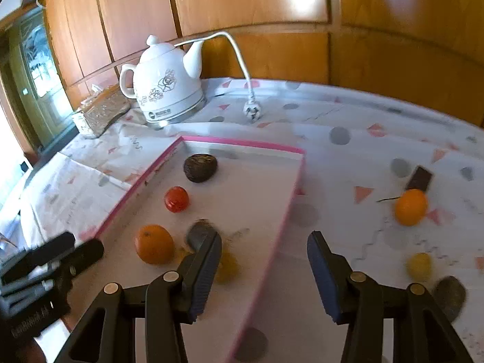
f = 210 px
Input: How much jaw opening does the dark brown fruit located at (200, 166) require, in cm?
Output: 4.3
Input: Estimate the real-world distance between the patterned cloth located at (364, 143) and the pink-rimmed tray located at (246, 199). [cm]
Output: 18.5
